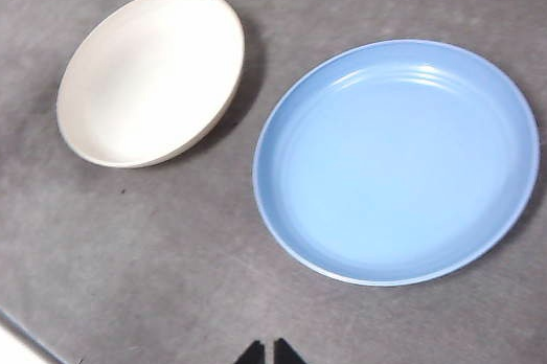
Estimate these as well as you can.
depth to the blue plate near <396, 161> = 363 mm
width across the blue plate near <396, 161> = 200 mm
true distance the white plate near <152, 78> to the blue plate near <396, 161> = 261 mm
